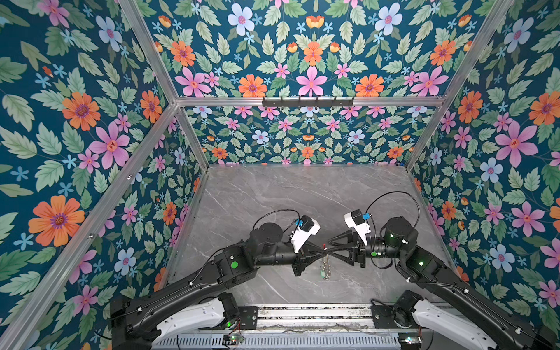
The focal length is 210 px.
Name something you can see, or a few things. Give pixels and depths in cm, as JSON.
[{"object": "aluminium base rail", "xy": [348, 316], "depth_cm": 76.8}, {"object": "black hook rail", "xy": [317, 103], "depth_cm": 93.3}]
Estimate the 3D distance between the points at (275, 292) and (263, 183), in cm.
54.5
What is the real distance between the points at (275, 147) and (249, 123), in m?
0.194
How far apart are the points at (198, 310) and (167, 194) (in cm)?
55.7
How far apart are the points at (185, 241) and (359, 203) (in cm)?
84.7
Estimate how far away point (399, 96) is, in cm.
95.2
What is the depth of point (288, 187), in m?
1.136
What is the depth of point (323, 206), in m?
1.068
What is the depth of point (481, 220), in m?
0.801
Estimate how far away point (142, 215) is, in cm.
78.9
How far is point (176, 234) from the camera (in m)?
1.003
